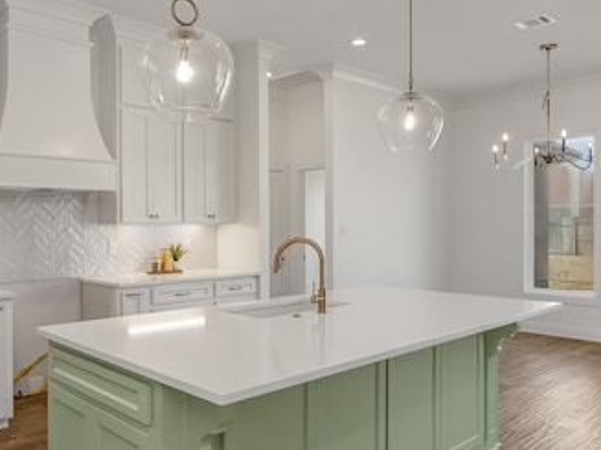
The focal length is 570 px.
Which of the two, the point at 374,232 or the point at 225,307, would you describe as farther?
the point at 374,232

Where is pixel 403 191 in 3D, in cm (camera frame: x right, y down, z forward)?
(122, -40, 707)

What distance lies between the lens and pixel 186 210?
4985 mm

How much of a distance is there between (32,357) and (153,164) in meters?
1.81

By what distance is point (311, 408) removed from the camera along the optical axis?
2.23 m

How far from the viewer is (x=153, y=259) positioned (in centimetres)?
497

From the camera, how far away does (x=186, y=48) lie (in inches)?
91.2

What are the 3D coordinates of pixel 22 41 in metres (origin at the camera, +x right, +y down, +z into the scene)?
(-1.95, -1.29, 3.88)

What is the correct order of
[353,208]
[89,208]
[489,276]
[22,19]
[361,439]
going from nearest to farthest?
[361,439] < [22,19] < [89,208] < [353,208] < [489,276]

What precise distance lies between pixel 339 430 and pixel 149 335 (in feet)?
2.85

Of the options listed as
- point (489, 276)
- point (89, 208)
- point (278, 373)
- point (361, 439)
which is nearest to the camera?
point (278, 373)

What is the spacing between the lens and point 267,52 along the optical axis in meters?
5.27

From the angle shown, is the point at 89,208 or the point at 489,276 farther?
the point at 489,276

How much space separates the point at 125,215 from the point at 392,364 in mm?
2729

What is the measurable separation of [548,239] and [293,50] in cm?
404

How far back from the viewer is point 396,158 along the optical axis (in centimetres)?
699

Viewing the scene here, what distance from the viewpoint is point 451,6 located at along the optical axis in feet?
14.4

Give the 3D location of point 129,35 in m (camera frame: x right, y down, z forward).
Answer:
(-1.38, -1.52, 4.51)

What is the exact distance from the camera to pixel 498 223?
24.6ft

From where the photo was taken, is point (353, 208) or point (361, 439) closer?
point (361, 439)

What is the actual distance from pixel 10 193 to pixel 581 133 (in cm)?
606

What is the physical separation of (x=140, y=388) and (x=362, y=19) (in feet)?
12.1

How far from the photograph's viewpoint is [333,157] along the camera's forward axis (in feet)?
20.0
